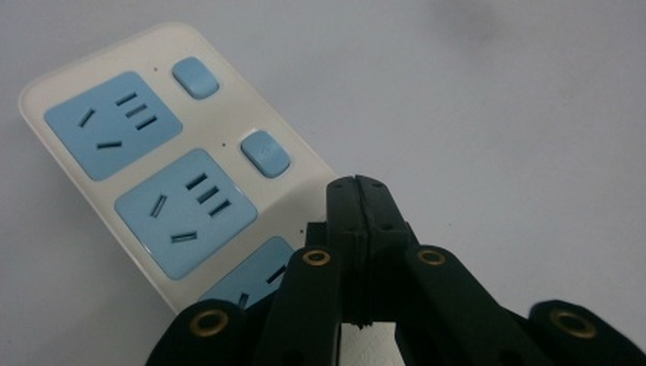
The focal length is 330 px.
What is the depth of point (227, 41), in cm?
17.5
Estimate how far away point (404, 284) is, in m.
0.07
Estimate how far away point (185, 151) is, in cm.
11.6
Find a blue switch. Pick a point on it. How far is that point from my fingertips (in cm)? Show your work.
Where the fingertips would meet: at (351, 205), depth: about 11.4 cm
Blue switch: at (264, 154), depth: about 12.0 cm
Forward = object depth - fingertip depth = 12.0 - 11.4 = 0.6 cm
Right of the fingertips: about -3.1 cm
Down from the fingertips: about -1.8 cm
Total distance = sqrt(forward^2 + right^2 + down^2) = sqrt(0.6^2 + (-3.1)^2 + (-1.8)^2) = 3.6 cm
